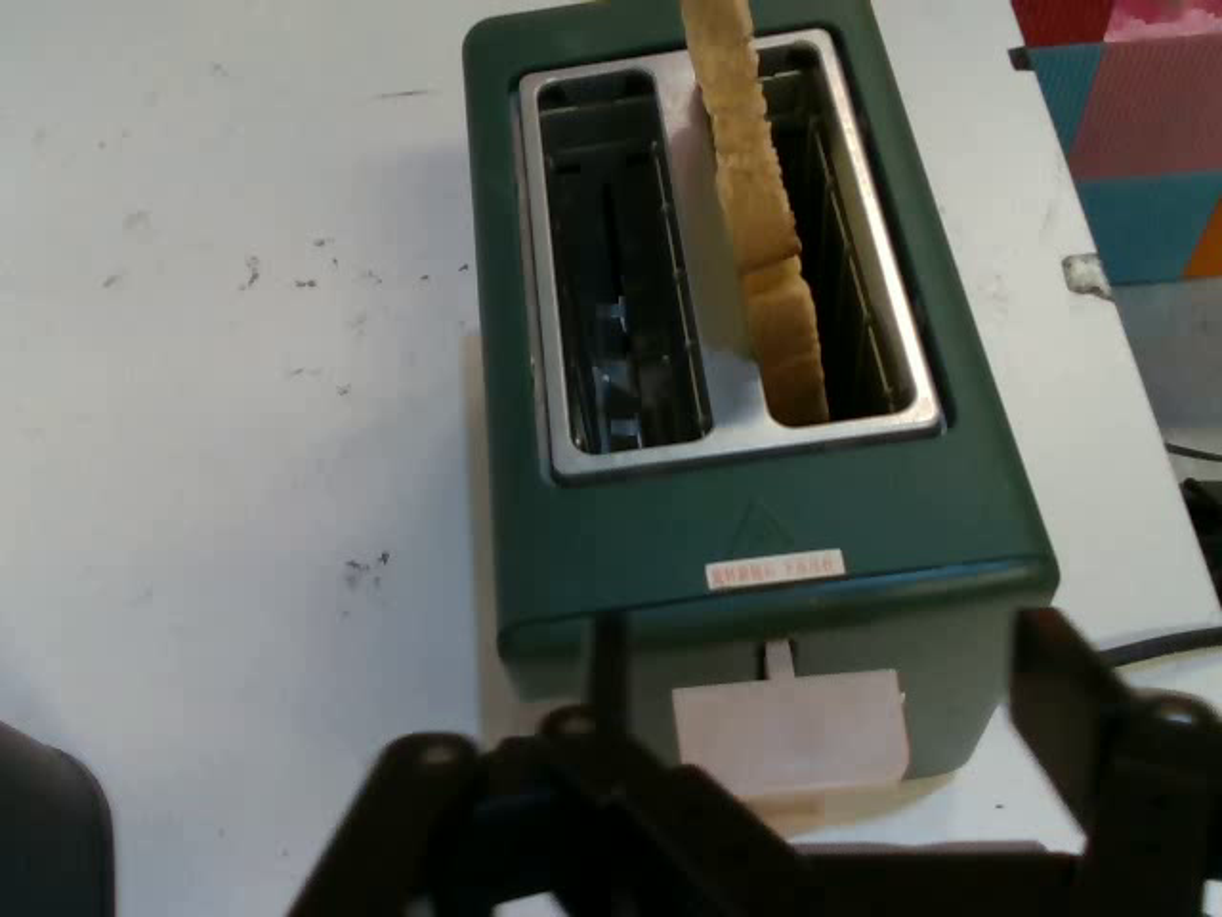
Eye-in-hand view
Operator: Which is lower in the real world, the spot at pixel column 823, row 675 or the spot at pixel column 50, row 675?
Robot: The spot at pixel column 50, row 675 is lower.
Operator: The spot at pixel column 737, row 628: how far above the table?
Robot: It's 15.8 cm up.
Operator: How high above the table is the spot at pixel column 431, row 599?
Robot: It's 0.0 cm up.
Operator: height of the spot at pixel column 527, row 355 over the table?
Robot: Its height is 16.2 cm.
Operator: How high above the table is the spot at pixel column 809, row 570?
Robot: Its height is 16.3 cm.
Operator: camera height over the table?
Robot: The camera is at 40.0 cm.
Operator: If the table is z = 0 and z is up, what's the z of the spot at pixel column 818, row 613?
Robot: It's 15.9 cm up.
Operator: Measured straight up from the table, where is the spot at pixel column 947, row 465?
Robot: Its height is 16.2 cm.
